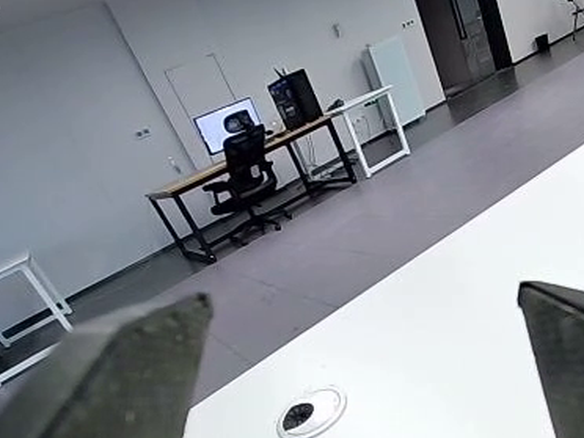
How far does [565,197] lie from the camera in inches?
20.93

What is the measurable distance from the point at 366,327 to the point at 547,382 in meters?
0.37

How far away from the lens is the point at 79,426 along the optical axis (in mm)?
58

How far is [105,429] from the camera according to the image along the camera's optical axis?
6.2 centimetres

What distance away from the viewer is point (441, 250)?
21.08 inches

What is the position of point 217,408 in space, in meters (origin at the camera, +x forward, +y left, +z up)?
(0.415, 0.067, -0.170)

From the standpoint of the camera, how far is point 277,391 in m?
0.40

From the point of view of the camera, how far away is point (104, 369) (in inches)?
2.51

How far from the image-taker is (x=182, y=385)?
8.5cm

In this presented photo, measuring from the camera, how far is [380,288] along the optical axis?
509 mm

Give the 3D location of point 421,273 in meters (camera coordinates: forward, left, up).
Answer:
(0.499, -0.140, -0.059)

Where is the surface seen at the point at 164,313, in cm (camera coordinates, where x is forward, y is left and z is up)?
(8.1, 2.2, -1.6)

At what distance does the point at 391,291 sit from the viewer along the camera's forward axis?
19.33 inches
